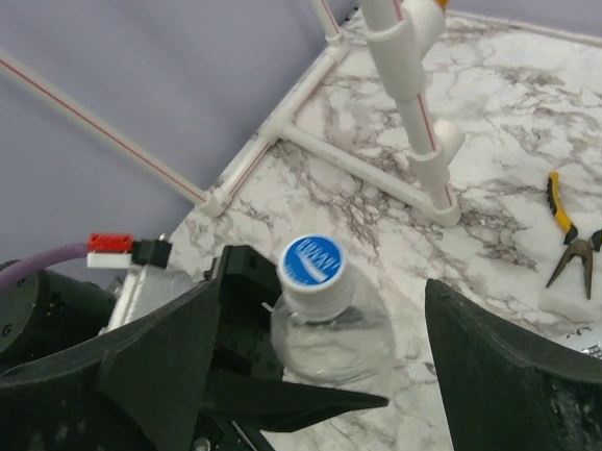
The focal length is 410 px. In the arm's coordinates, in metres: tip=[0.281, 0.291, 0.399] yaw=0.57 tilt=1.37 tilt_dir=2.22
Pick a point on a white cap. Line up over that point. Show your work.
White cap: pixel (314, 274)
Going straight down, the gripper lands at: (382, 337)
Error right in the image ≈ -0.009 m
Error up in the image ≈ 0.013 m
Image right, in the arm's axes = (cos(yaw), sin(yaw)) = (cos(0.57), sin(0.57)) = (0.842, 0.540)
Image up, in the arm's axes = (-sin(yaw), cos(yaw)) = (-0.540, 0.842)
Move = error right × image right + error up × image up = -0.009 × (0.842, 0.540) + 0.013 × (-0.540, 0.842) = (-0.015, 0.006) m
Target = tip + move = (0.281, 0.291) + (-0.015, 0.006) = (0.266, 0.297) m
Length of the move = √((-0.015)² + 0.006²) = 0.016 m
Lined up before moving (within 0.02 m)? 0.016 < 0.02, so yes
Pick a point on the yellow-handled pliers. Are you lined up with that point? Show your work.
Yellow-handled pliers: pixel (579, 248)
Going straight down, the gripper lands at: (382, 337)
Error right in the image ≈ 0.157 m
Error up in the image ≈ 0.152 m
Image right, in the arm's axes = (cos(yaw), sin(yaw)) = (cos(0.57), sin(0.57)) = (0.842, 0.540)
Image up, in the arm's axes = (-sin(yaw), cos(yaw)) = (-0.540, 0.842)
Move = error right × image right + error up × image up = 0.157 × (0.842, 0.540) + 0.152 × (-0.540, 0.842) = (0.050, 0.213) m
Target = tip + move = (0.281, 0.291) + (0.050, 0.213) = (0.331, 0.504) m
Length of the move = √(0.050² + 0.213²) = 0.219 m
Lined up (within 0.02 m)? 0.219 ≥ 0.02, so no
